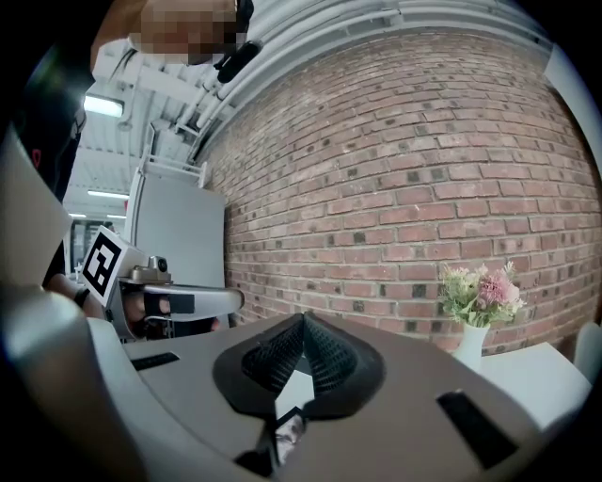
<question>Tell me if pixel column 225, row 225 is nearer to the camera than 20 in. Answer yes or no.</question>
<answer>No.</answer>
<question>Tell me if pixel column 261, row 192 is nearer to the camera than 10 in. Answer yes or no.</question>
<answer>No.</answer>
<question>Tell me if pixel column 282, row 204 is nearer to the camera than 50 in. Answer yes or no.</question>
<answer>Yes.</answer>
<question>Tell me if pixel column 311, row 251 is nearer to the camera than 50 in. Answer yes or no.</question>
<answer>Yes.</answer>
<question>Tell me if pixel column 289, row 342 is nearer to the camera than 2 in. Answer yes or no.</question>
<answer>No.</answer>
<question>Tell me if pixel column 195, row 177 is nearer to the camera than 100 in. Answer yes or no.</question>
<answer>Yes.</answer>
